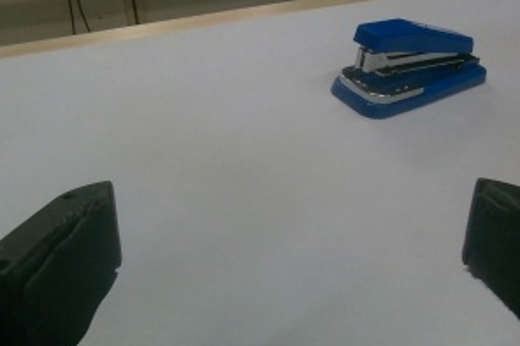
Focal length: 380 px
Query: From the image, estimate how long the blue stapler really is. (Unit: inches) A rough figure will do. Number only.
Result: 5
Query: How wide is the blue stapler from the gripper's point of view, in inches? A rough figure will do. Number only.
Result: 3
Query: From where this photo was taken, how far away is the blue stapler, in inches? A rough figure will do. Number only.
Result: 12
